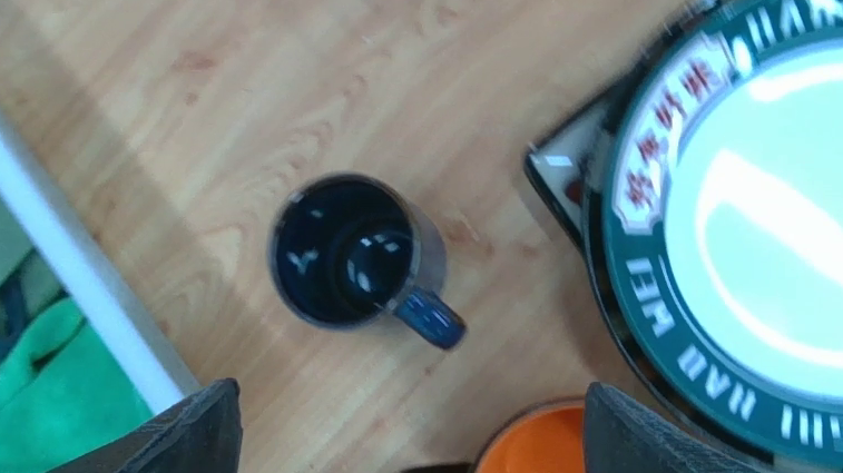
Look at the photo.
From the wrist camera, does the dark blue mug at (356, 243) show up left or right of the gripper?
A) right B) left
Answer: B
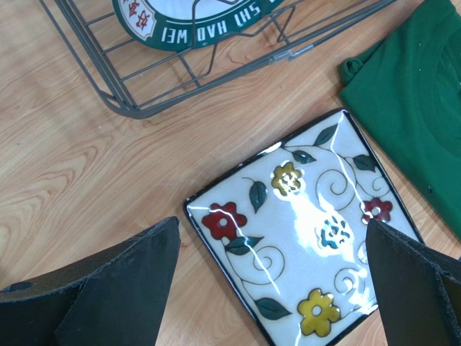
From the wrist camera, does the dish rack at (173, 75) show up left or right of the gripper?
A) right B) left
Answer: B
